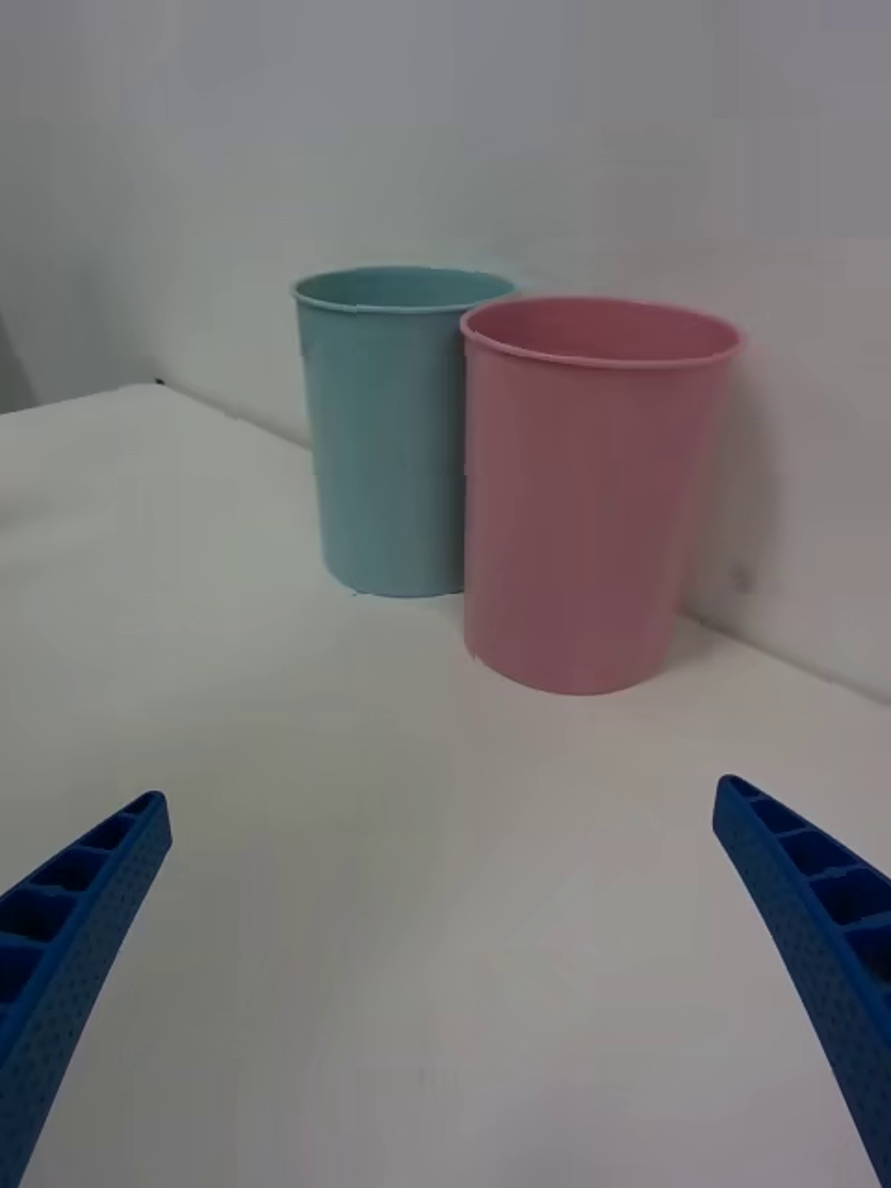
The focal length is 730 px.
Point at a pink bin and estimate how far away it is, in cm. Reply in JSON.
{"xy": [591, 490], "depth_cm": 40.3}
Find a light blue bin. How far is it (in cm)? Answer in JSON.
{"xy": [390, 429], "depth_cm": 50.3}
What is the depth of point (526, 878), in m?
0.366
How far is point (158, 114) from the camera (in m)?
0.809
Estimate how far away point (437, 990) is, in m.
0.318
